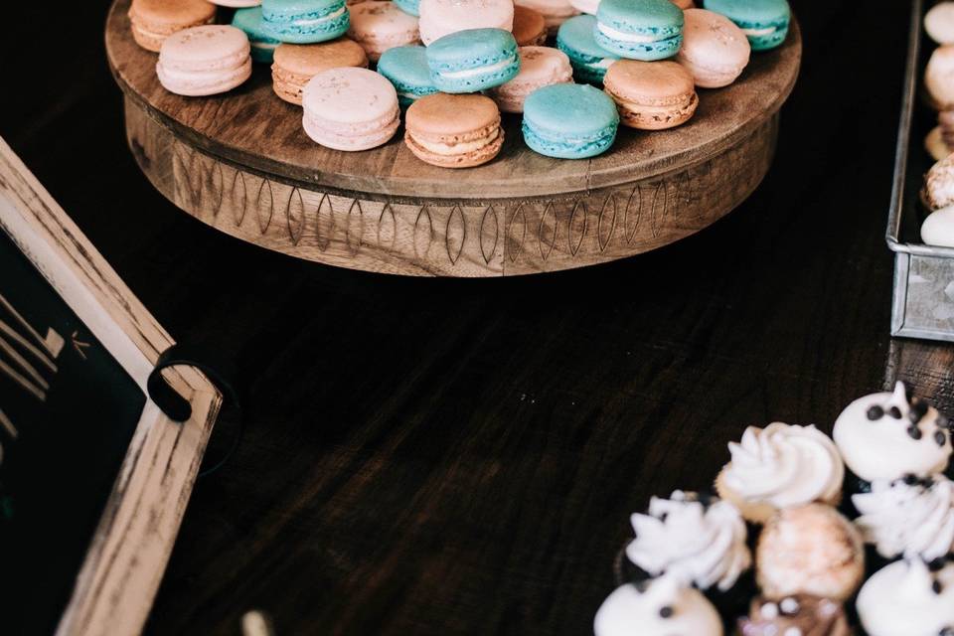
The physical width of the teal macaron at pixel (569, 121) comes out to 4.2 cm.
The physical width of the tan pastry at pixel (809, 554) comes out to 4.1 cm.
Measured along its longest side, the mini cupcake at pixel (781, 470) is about 5.0 cm.
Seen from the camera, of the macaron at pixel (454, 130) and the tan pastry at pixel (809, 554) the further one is the macaron.
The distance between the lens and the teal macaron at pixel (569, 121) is 71.6 cm.
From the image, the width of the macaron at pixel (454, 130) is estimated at 4.4 cm.
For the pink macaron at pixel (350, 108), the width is 4.4 cm.
